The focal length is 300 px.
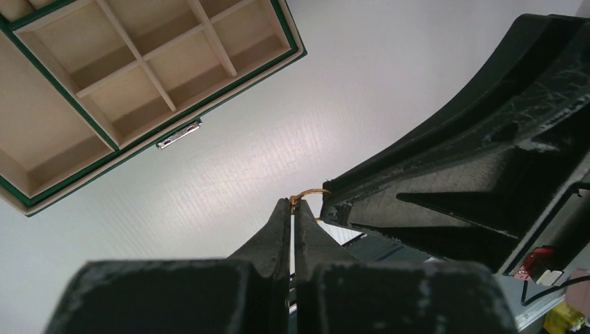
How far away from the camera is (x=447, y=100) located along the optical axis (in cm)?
37.5

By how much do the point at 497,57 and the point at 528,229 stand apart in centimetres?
7.6

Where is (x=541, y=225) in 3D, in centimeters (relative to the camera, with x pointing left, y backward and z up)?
(-9.7, -11.7, -2.2)

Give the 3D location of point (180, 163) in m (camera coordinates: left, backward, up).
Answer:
(0.110, -0.284, 0.005)

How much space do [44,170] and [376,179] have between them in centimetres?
22.1

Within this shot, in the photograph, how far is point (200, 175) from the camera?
296 mm

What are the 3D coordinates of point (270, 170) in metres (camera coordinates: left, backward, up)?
(0.028, -0.322, -0.002)

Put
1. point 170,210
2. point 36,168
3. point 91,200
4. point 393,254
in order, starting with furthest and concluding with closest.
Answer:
point 393,254 → point 170,210 → point 91,200 → point 36,168

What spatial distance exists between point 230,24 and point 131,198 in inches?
7.22

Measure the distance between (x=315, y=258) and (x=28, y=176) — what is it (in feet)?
0.74

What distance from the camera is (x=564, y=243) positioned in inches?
4.88

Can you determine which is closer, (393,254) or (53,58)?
(53,58)

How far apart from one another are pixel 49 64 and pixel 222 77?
0.10 meters

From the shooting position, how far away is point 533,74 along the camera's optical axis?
12.0cm

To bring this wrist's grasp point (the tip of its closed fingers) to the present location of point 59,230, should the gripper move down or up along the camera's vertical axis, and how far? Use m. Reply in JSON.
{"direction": "down", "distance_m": 0.039}

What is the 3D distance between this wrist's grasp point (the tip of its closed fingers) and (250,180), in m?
0.17

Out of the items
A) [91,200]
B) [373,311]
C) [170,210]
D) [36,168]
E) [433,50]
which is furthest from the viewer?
[433,50]

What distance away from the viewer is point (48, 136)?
0.20 metres

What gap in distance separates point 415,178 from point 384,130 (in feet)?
0.79

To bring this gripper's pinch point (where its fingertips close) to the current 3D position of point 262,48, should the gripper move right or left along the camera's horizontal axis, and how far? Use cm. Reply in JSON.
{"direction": "left", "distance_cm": 2.4}

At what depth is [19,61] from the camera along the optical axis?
172 millimetres

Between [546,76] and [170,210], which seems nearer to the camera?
[546,76]

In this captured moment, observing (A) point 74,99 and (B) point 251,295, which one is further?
(A) point 74,99

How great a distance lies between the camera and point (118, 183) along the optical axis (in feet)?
0.89

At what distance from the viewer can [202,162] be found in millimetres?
291

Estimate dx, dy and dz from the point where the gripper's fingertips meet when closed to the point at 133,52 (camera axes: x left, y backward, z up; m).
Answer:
(0.102, -0.039, 0.091)

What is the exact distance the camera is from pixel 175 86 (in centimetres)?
21.5
